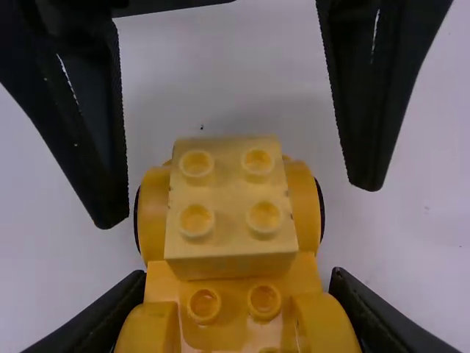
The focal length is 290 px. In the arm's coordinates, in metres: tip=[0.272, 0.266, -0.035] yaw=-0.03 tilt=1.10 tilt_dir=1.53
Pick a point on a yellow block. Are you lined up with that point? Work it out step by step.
Yellow block: pixel (230, 228)
Spot straight below the gripper: (237, 285)
Offset right in the picture ≈ -0.002 m
Offset up in the picture ≈ 0.005 m
Picture right, in the arm's axes = (cos(yaw), sin(yaw)) = (cos(-0.03), sin(-0.03)) = (1.000, -0.030)
Picture up, in the arm's axes = (-sin(yaw), cos(yaw)) = (0.030, 1.000)
Move = offset right · picture right + offset up · picture up = -0.002 · (1.000, -0.030) + 0.005 · (0.030, 1.000) = (-0.002, 0.005) m
New position = tip + move = (0.272, 0.266) + (-0.002, 0.005) = (0.270, 0.271) m
Length of the move = √((-0.002)² + 0.005²) = 0.005 m
Lined up (within 0.02 m)? 0.005 < 0.02, so yes
